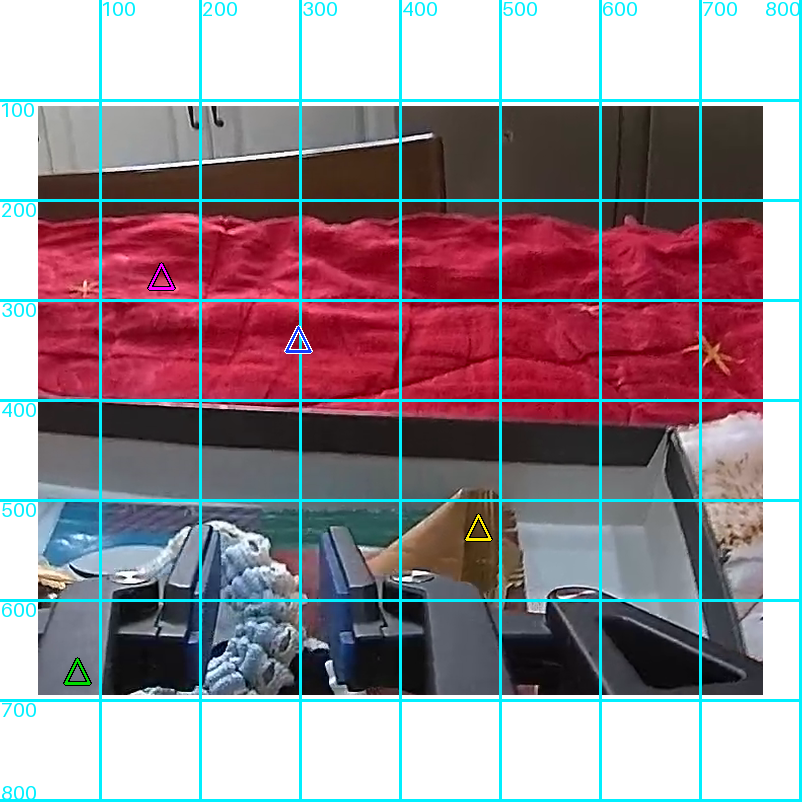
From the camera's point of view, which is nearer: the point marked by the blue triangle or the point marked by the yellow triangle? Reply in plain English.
Between the point marked by the blue triangle and the point marked by the yellow triangle, the one more in the foreground is the point marked by the yellow triangle.
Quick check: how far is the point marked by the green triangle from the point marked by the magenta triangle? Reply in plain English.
As the crow flies, the point marked by the green triangle to the point marked by the magenta triangle is 0.39 m.
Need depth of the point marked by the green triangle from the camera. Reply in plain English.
From the viewpoint of this photo, the point marked by the green triangle is 0.07 m away.
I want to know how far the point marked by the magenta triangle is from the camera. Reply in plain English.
The distance between the lens and the point marked by the magenta triangle is 0.43 m.
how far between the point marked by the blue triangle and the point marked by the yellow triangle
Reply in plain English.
Taking depth into account, the point marked by the blue triangle and the point marked by the yellow triangle are 0.21 m apart.
